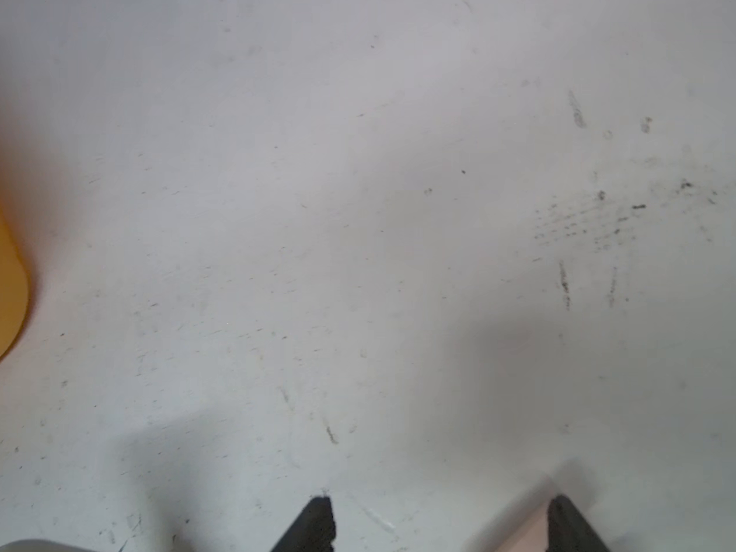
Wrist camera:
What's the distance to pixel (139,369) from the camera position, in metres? 0.239
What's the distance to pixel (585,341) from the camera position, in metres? 0.157
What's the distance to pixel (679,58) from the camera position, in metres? 0.173
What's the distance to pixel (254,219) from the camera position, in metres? 0.240
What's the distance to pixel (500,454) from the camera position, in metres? 0.158
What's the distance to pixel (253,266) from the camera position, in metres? 0.231
